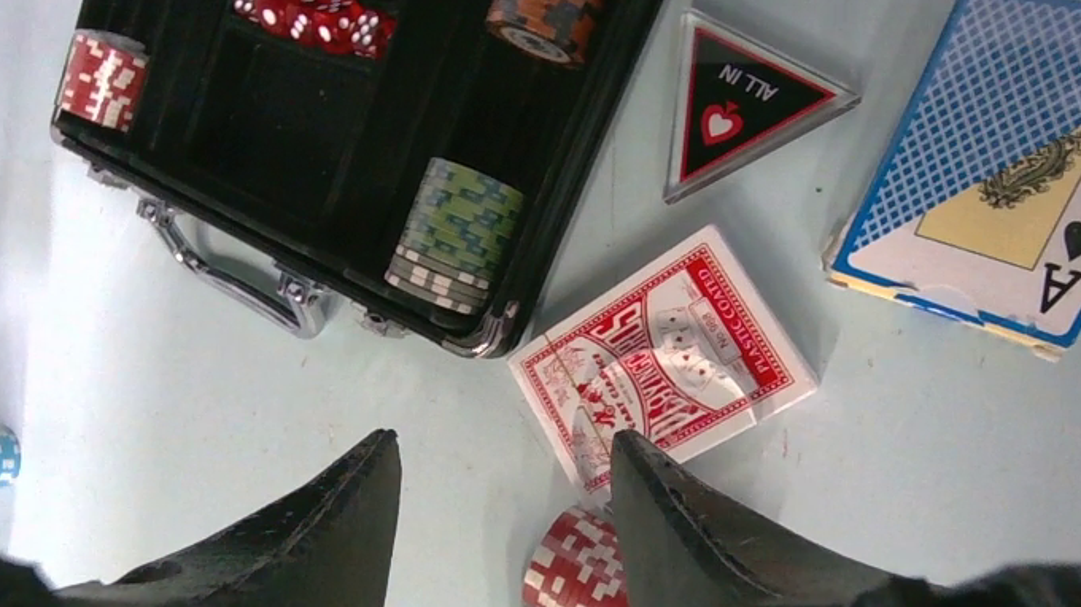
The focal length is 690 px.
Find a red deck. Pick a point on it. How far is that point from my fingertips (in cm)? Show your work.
Where the fingertips would meet: pixel (501, 442), depth: about 14.9 cm
Red deck: pixel (663, 359), depth: about 23.2 cm
Ahead = object depth - fingertip depth = 23.2 - 14.9 = 8.3 cm
Right of the fingertips: about 5.4 cm
Down from the fingertips: about -1.8 cm
Straight-line distance = sqrt(ahead^2 + right^2 + down^2) = sqrt(8.3^2 + 5.4^2 + (-1.8)^2) = 10.1 cm
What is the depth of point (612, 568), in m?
0.224
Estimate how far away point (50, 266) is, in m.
0.423
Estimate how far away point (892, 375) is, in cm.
22.0
